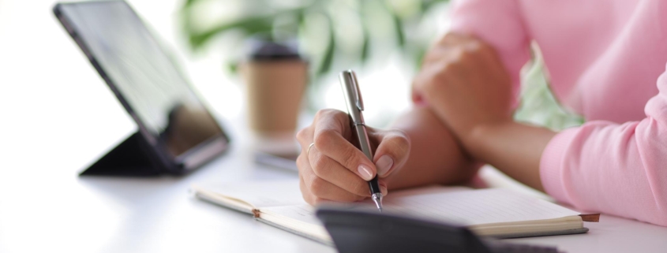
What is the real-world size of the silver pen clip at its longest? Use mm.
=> 39
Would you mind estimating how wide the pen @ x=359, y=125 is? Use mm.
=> 11
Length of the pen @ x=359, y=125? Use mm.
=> 135
